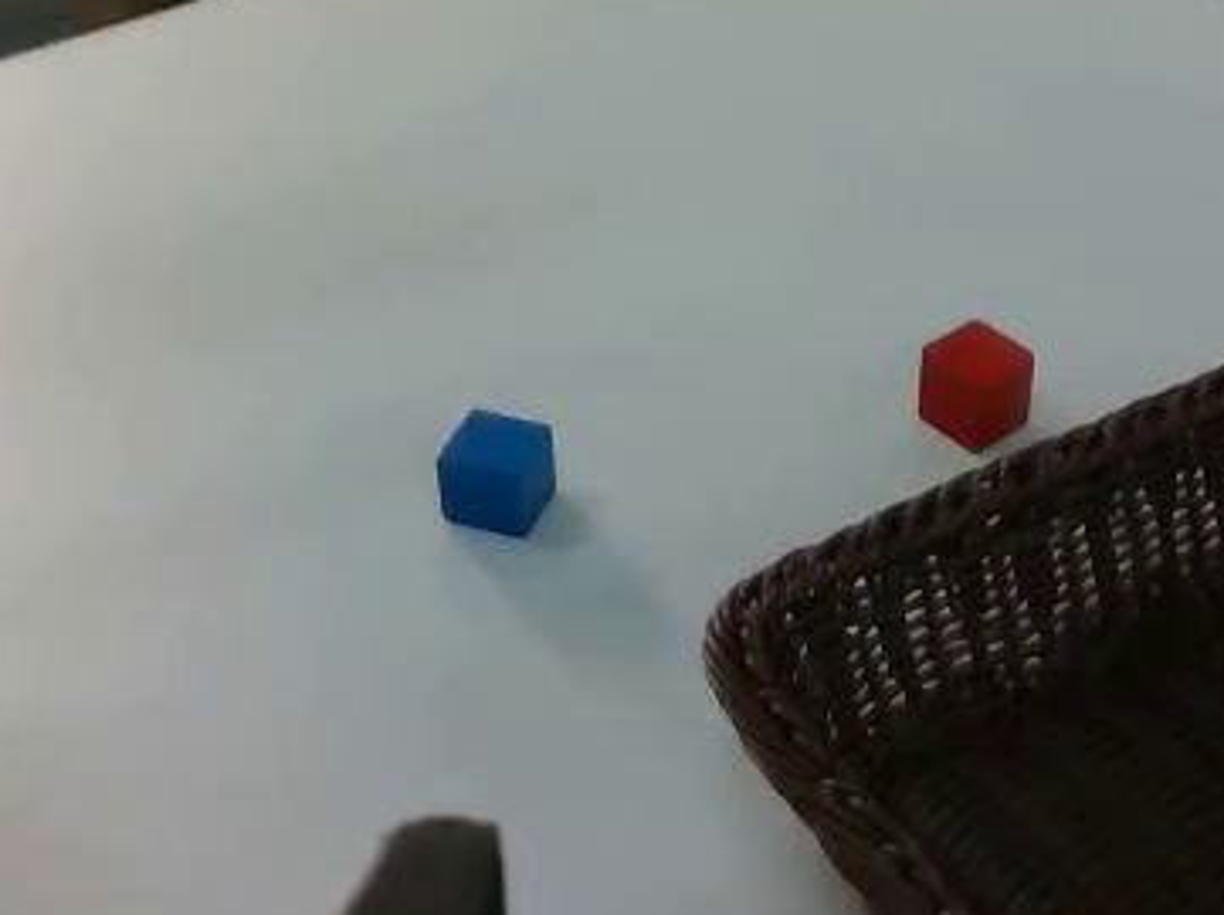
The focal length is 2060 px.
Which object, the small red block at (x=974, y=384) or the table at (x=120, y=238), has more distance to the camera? The table
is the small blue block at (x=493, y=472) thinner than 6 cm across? Yes
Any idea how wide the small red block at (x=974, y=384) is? Approx. 3.9 cm
